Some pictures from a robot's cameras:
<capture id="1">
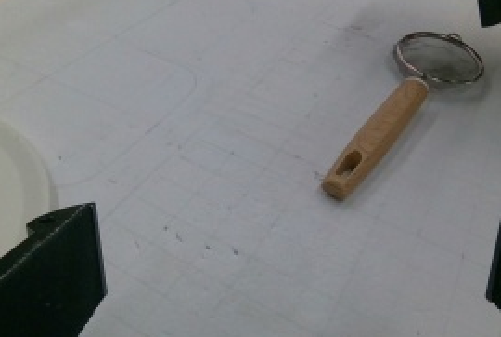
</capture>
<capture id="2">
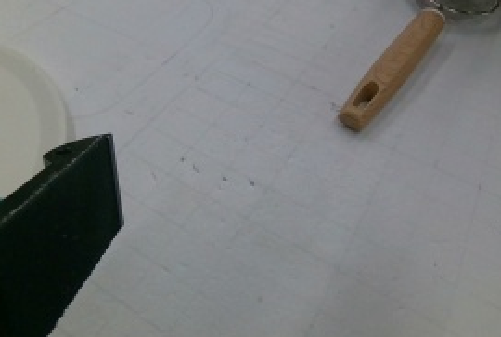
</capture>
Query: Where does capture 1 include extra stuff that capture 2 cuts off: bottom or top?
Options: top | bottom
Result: top
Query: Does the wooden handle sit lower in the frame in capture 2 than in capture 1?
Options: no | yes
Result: no
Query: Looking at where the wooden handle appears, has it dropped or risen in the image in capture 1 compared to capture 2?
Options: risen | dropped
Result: dropped
